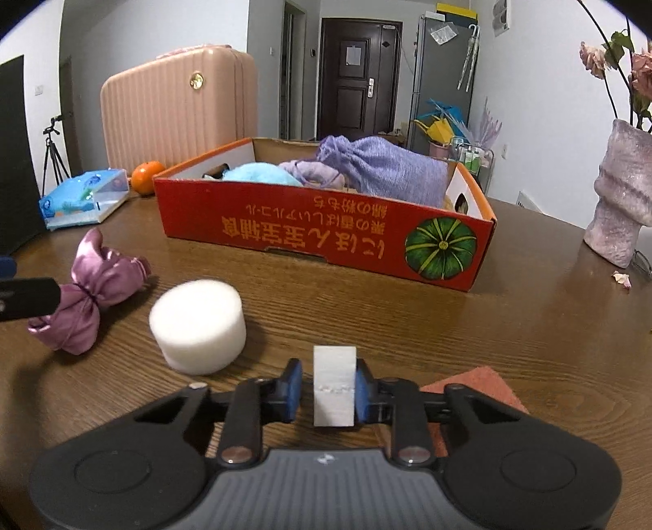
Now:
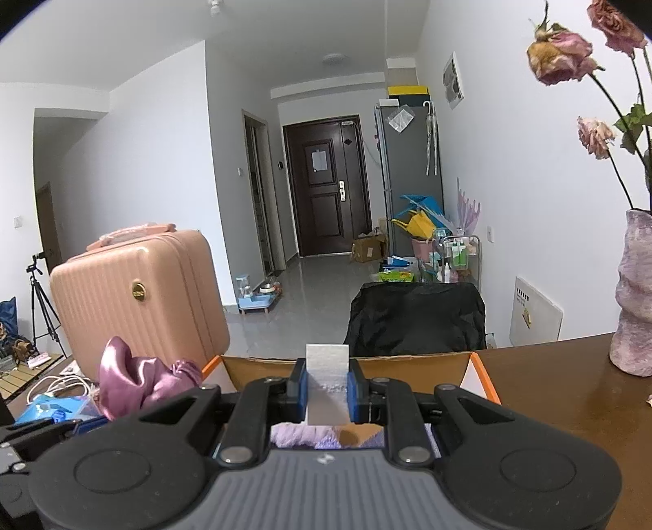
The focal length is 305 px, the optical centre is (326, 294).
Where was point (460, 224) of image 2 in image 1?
[479, 138]
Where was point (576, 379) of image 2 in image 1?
[548, 233]
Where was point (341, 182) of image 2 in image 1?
[371, 80]
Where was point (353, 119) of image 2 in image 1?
[396, 24]
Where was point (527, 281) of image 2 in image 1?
[528, 196]
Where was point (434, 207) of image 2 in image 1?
[457, 117]
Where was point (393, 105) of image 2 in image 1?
[438, 19]
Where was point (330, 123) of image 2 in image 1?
[372, 24]
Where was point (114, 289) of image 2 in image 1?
[172, 82]
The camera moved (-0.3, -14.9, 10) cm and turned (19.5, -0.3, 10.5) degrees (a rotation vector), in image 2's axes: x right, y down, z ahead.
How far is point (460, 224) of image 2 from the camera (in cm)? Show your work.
In image 1: (479, 138)
Lens distortion: too large to triangulate
Depth by eye ≈ 207.6 cm
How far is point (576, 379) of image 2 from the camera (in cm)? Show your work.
In image 1: (548, 233)
Lens distortion: too large to triangulate
Depth by eye ≈ 31.2 cm
